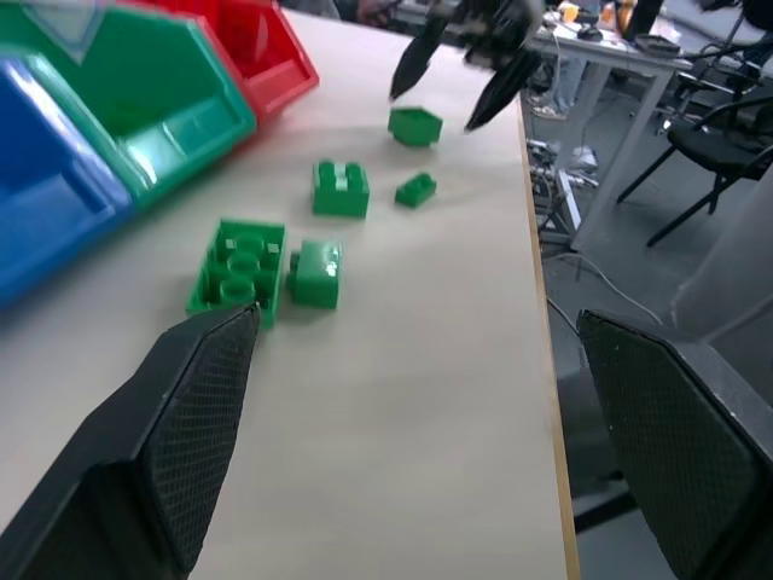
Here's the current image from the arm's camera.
the small green brick at (315, 266) width (real)	24 millimeters
the small green brick at (315, 266) camera distance	211 millimeters
